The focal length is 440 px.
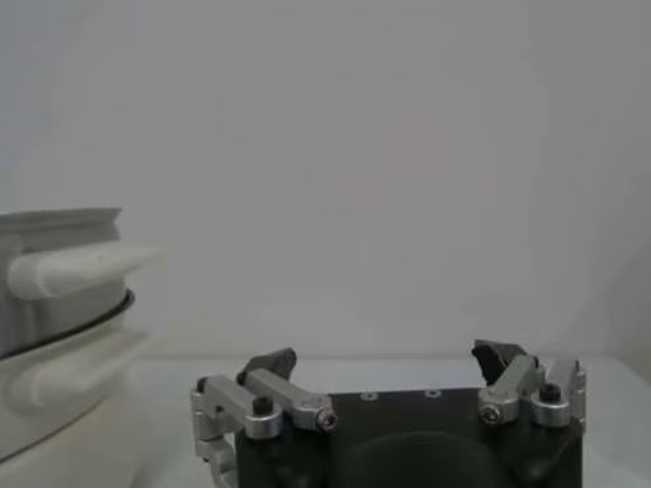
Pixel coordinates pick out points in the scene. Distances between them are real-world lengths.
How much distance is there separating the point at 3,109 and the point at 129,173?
19.2 centimetres

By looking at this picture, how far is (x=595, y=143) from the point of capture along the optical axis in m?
0.53

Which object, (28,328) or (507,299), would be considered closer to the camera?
(28,328)

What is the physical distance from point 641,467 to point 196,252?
0.55 metres

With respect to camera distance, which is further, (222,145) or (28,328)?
(222,145)

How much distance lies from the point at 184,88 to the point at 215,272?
0.808ft

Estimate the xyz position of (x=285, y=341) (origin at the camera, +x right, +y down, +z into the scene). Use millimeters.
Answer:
(-55, 138, 621)

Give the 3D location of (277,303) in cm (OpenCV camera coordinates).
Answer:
(-6.5, 8.2, 61.4)

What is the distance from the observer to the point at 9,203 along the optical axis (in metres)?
0.65

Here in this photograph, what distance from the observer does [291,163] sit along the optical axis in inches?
22.89

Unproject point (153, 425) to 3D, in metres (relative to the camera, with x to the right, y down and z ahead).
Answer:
(-0.175, 0.185, 0.456)

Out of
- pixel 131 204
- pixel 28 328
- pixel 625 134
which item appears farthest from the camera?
pixel 131 204

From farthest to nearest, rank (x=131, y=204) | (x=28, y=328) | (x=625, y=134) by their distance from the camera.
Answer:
(x=131, y=204)
(x=625, y=134)
(x=28, y=328)

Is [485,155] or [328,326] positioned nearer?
[485,155]

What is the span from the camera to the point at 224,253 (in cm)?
61.4

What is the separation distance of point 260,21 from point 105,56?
0.21 m

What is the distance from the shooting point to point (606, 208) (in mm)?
536

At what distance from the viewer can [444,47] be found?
0.53 meters

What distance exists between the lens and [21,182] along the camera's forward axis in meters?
0.64

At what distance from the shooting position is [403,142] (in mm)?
558

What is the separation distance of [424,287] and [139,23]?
19.92 inches

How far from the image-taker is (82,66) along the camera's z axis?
23.79 inches

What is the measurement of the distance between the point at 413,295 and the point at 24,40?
0.61m
